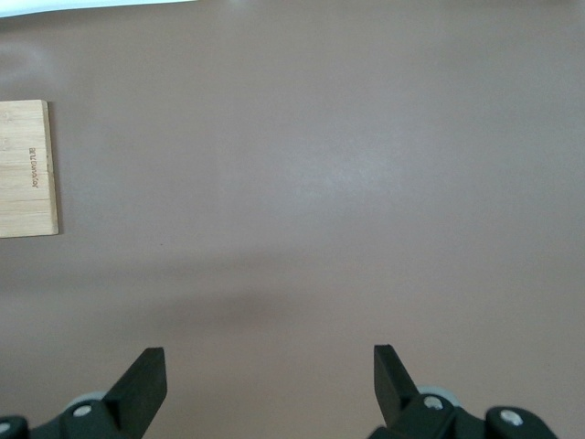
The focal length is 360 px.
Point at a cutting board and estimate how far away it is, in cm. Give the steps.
Position in the image: (27, 183)
Edge pixels: (22, 100), (29, 235)
Span in the image = sqrt((29 - 22)^2 + (235 - 100)^2) = 135 px
True span: about 24.0 cm
Distance from the camera = focal length * true span / span in the image = 360 * 24.0 / 135 = 64.0 cm
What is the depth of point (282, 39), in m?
0.63
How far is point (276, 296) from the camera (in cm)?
64.8
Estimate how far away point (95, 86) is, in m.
0.63
